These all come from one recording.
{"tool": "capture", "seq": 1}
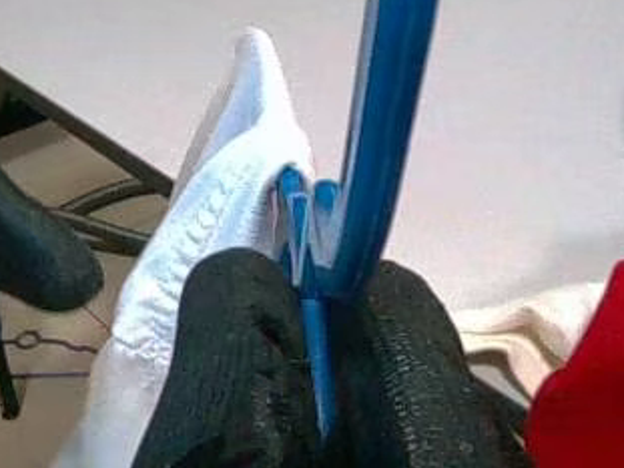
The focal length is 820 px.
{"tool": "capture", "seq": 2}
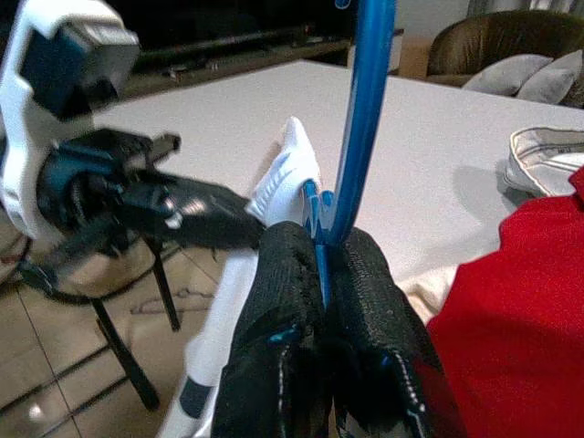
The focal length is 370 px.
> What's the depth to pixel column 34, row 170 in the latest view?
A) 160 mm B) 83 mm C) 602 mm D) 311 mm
A
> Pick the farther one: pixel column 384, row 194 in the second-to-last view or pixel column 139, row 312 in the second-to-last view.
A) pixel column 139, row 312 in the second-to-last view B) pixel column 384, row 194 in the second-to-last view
A
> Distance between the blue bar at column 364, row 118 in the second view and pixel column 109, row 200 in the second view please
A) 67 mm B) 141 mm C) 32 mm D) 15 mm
B
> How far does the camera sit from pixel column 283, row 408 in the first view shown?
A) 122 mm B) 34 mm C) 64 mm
C
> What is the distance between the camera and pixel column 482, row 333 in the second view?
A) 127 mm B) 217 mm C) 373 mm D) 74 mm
B
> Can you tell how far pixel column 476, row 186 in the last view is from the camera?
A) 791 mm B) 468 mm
B
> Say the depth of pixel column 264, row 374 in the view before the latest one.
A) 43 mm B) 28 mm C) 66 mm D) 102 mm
C
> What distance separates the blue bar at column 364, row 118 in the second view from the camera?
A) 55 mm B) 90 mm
A
